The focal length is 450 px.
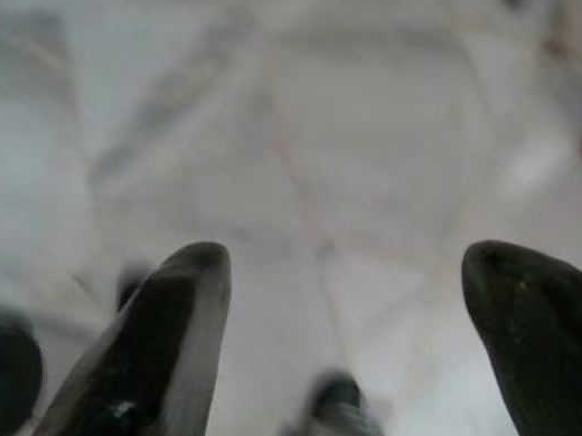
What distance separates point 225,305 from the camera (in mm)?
97

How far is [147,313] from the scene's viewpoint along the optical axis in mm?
64

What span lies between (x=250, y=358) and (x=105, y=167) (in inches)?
15.62

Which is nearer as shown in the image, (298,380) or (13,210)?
(298,380)

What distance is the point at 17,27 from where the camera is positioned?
2.710 feet

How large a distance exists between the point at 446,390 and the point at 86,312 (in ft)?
1.75

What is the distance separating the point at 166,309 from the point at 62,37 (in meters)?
0.92

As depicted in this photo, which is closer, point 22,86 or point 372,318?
point 372,318

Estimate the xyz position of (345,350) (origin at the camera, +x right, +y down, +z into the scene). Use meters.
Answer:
(0.075, 0.185, 0.634)

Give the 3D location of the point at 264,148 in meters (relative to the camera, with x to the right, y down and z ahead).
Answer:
(-0.043, -0.112, 0.729)

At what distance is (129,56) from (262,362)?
0.58 metres

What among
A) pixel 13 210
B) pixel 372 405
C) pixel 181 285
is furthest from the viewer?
pixel 13 210

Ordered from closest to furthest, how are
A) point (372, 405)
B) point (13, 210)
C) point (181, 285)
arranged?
point (181, 285)
point (372, 405)
point (13, 210)

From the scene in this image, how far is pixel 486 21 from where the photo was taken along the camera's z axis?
0.82 metres

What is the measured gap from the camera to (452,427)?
603 millimetres

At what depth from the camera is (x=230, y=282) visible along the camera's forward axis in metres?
0.10

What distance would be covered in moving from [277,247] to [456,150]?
0.33m

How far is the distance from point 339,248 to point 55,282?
451 millimetres

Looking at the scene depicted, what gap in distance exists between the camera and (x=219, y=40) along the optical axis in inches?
31.58

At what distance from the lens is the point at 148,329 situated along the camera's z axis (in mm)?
61

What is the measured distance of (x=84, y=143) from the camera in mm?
774

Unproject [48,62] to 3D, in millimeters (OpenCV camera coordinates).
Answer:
(-441, -284, 814)

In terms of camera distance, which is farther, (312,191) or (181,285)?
(312,191)
